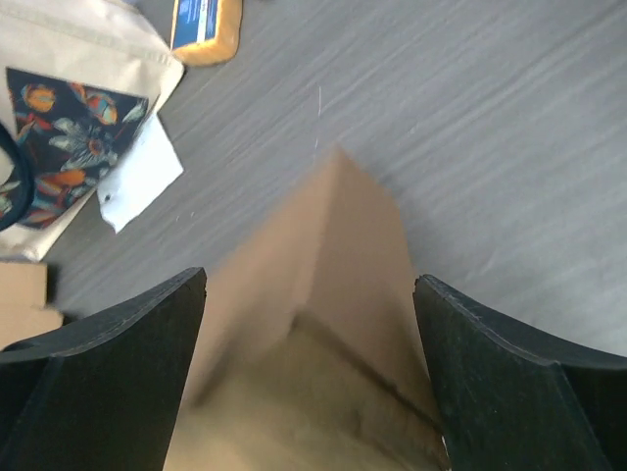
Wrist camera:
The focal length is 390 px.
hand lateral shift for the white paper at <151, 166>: Left by 18.8 cm
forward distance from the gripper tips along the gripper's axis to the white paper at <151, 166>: 26.2 cm
